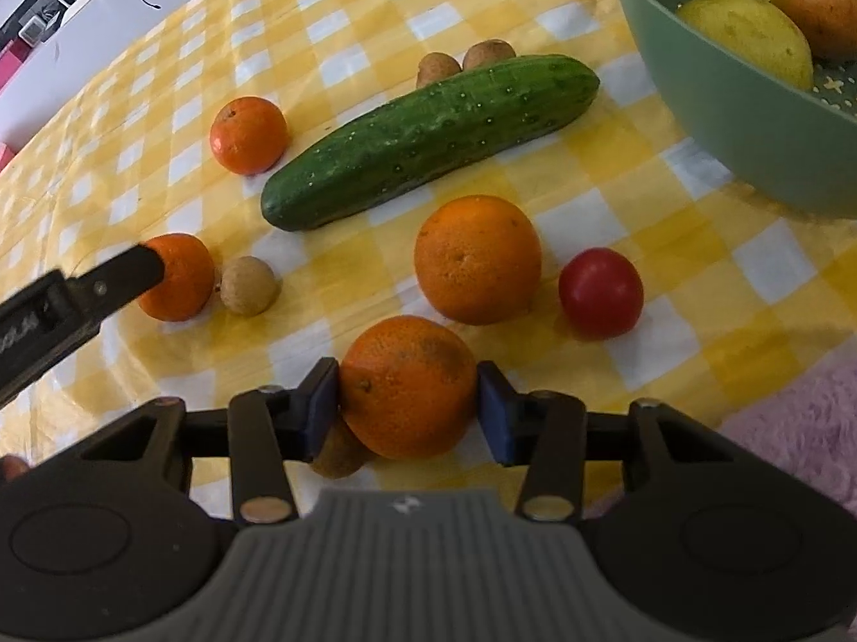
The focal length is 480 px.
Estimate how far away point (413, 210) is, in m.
0.208
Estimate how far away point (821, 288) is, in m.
0.129
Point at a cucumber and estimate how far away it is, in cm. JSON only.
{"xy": [477, 113], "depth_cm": 18.2}
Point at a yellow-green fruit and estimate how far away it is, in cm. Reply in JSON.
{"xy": [744, 24], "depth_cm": 12.4}
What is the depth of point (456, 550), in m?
0.049
